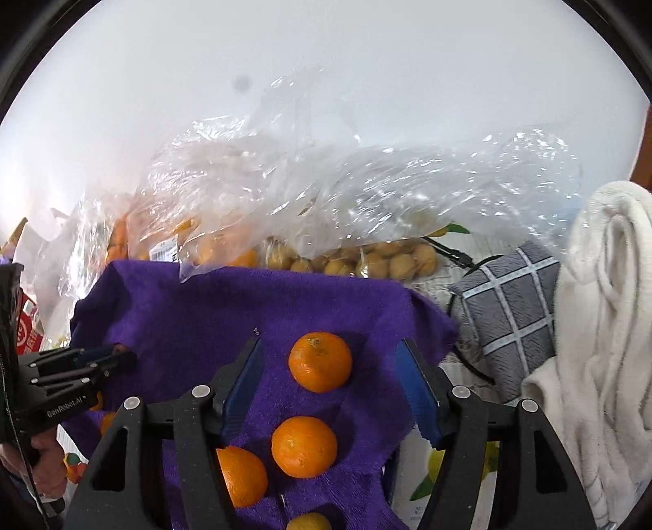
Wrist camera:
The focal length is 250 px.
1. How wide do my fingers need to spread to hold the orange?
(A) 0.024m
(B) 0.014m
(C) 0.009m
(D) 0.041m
D
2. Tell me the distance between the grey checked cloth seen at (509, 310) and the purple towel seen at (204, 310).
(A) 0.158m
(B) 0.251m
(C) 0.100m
B
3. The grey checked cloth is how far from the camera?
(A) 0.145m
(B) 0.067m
A
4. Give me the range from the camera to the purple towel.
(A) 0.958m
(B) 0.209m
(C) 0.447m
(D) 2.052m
B
